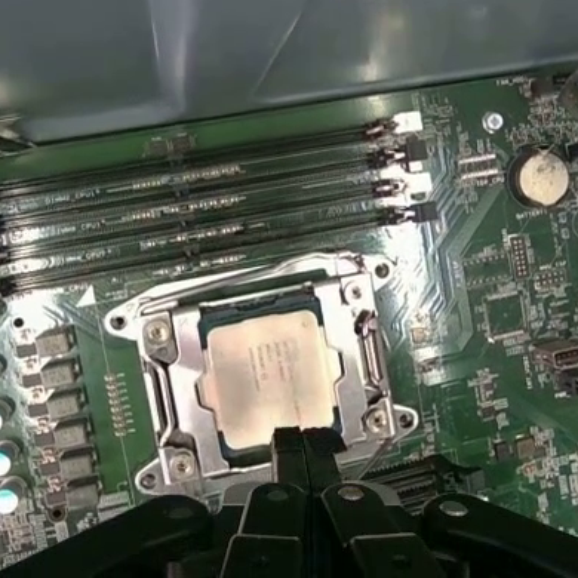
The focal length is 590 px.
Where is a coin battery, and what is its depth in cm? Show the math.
Pixel: (541, 180)
Opposite edges: (506, 176), (569, 176)
Apparent size = 569 - 506 = 63 px
Physical size ~ 2.3 cm
Depth = focal length * physical size / apparent size = 590 * 2.3 / 63 = 21.5 cm
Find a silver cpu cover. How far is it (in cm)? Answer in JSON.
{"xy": [178, 371], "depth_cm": 19.7}
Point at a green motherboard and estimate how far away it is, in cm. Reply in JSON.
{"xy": [509, 297], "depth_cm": 22.1}
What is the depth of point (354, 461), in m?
0.209
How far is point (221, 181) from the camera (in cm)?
20.2
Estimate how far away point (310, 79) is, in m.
0.173
